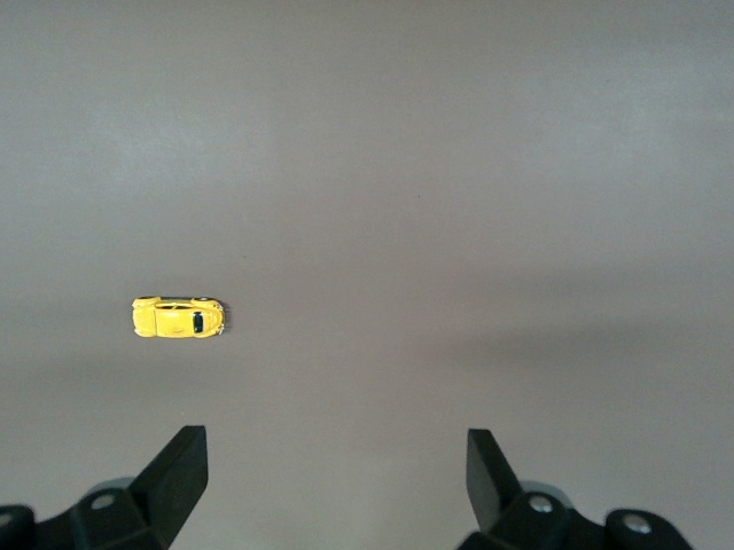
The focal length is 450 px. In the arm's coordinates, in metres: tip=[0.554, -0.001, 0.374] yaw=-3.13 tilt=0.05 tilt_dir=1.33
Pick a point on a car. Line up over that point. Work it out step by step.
Car: pixel (179, 317)
Where the gripper would land: (361, 276)
Offset right in the picture ≈ -0.206 m
Offset up in the picture ≈ -0.039 m
Picture right, in the arm's axes = (cos(yaw), sin(yaw)) = (cos(-3.13), sin(-3.13)) = (-1.000, -0.012)
Picture up, in the arm's axes = (-sin(yaw), cos(yaw)) = (0.012, -1.000)
Move = offset right · picture right + offset up · picture up = -0.206 · (-1.000, -0.012) + (-0.039) · (0.012, -1.000) = (0.206, 0.041) m
Goal = tip + move = (0.554, -0.001) + (0.206, 0.041) = (0.760, 0.040) m
Length of the move = √(0.206² + 0.041²) = 0.210 m
Lined up before moving (within 0.02 m)? 0.210 ≥ 0.02, so no
